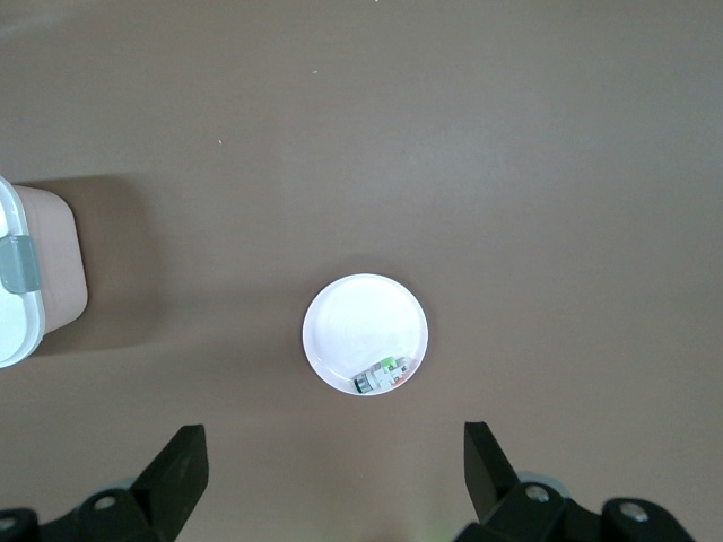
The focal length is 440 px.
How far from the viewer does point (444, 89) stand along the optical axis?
614 mm

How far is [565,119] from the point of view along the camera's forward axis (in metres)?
0.619

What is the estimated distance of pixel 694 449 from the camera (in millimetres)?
684

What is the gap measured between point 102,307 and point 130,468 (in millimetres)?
261

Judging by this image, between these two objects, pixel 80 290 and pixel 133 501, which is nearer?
pixel 133 501

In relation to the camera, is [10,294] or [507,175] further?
[507,175]

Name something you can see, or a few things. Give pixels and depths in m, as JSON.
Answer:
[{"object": "white plate", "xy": [351, 317], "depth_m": 0.651}]

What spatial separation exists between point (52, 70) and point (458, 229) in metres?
0.619

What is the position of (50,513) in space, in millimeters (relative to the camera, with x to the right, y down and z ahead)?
(-506, 388, 699)

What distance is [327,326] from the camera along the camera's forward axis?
652mm

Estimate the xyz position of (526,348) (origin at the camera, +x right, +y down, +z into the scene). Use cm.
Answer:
(24.8, 11.5, 66.3)

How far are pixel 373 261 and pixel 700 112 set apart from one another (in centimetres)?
51.3

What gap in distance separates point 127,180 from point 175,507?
617 mm

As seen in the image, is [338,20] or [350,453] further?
[350,453]

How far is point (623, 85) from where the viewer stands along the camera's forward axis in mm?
613

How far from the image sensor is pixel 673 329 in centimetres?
65.9

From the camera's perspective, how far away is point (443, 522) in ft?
2.300

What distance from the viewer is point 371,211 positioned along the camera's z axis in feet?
2.090
